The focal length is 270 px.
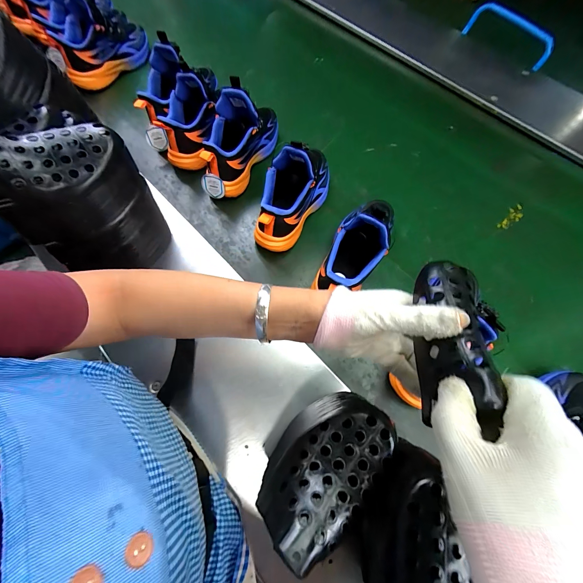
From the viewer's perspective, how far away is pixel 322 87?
2.603 feet

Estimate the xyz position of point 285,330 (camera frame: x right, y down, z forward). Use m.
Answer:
(-0.007, 0.037, 0.264)

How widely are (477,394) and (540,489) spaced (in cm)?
5.5

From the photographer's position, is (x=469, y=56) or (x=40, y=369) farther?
(x=469, y=56)

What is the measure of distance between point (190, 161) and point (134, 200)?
227 mm

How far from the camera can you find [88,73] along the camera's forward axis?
656mm

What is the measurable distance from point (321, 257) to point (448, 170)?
15.51 inches

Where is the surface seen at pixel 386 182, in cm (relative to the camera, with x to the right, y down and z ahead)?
(22.0, -25.3, 63.4)

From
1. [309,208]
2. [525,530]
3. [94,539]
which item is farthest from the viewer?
[309,208]

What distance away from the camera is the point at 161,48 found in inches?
20.95

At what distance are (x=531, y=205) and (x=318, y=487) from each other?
716mm

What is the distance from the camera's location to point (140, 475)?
0.650 feet

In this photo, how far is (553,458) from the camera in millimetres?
133

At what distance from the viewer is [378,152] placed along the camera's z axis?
25.52 inches

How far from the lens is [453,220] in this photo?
0.60 m

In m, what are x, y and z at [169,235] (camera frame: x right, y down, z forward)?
(-0.226, -0.104, 0.499)

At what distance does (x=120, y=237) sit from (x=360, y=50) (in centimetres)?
88.7

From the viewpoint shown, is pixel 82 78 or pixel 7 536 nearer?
pixel 7 536

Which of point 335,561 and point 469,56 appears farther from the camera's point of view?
point 469,56

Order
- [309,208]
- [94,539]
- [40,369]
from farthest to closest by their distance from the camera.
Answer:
[309,208] → [40,369] → [94,539]

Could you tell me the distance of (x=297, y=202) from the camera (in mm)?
472

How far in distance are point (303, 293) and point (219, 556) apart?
0.32 metres

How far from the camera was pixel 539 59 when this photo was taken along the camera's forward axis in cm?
115.3
